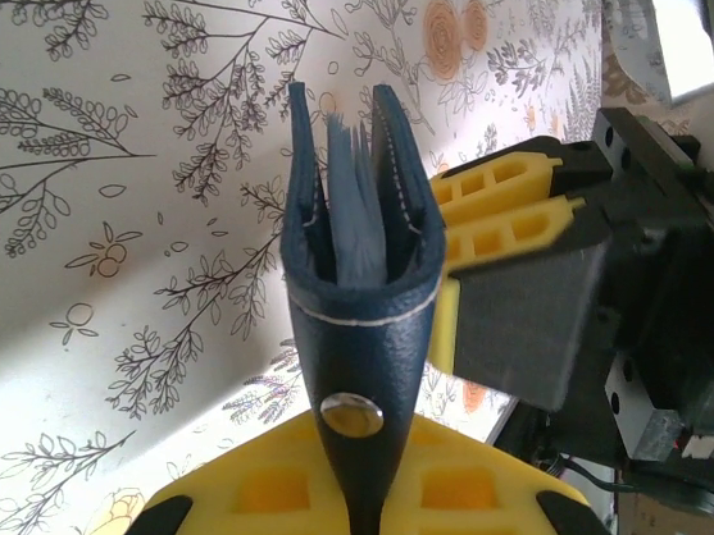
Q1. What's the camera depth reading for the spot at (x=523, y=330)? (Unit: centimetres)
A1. 12.8 centimetres from the camera.

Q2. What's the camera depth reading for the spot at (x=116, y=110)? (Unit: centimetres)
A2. 11.9 centimetres from the camera.

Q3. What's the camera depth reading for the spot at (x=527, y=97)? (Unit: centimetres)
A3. 34.3 centimetres from the camera.

